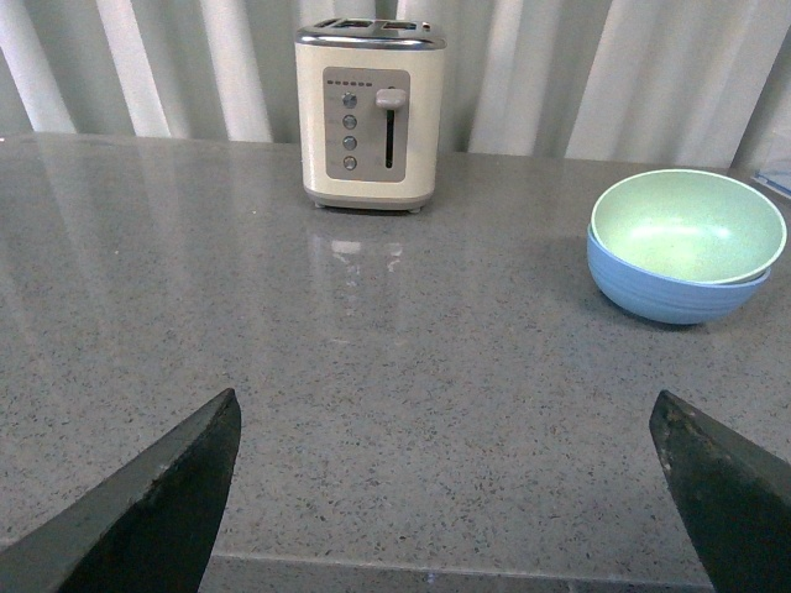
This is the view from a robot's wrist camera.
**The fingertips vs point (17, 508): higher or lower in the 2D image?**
Higher.

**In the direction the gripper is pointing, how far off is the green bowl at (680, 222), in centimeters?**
Approximately 32.8 cm.

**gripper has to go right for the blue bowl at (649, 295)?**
Yep.

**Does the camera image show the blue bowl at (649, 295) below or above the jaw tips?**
Above.

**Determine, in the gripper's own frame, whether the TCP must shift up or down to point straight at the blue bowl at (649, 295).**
Down.

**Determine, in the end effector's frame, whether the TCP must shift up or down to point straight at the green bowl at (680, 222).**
Down.

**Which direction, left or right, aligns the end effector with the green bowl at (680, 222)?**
Right.

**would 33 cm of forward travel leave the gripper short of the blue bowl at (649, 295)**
Nope.

